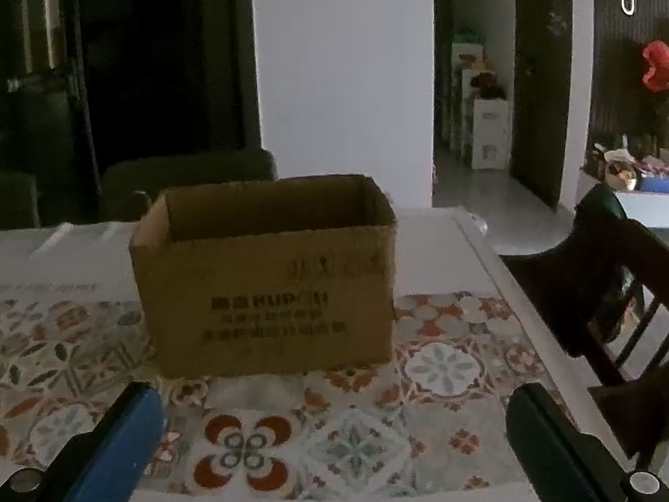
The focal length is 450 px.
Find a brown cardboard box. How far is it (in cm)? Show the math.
Pixel: (252, 277)
Opposite edges: (137, 287), (393, 267)
Size in the image = √((393 − 137)² + (287 − 267)²) = 257 px
Actual size ≈ 22.3 cm
Distance = focal length × actual size ÷ size in the image = 450 × 22.3 ÷ 257 = 39.0 cm
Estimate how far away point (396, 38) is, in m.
1.366
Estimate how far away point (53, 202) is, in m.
1.709
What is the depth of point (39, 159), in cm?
162.5
